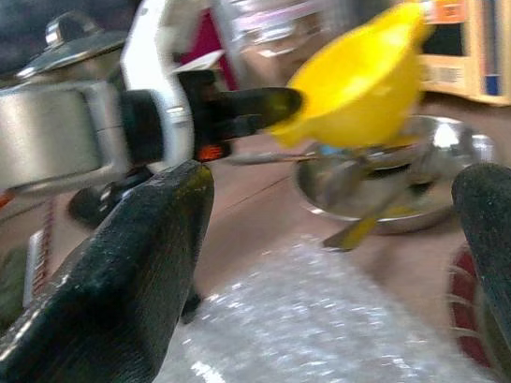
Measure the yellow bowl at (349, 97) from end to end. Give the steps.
True span ≈ 10.6 cm
Endpoints: (277, 138), (417, 60)
Span in pixels = √((417 - 277)² + (138 - 60)²) = 160 px
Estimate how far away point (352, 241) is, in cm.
20.7
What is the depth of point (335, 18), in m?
0.392
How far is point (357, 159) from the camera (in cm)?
34.0
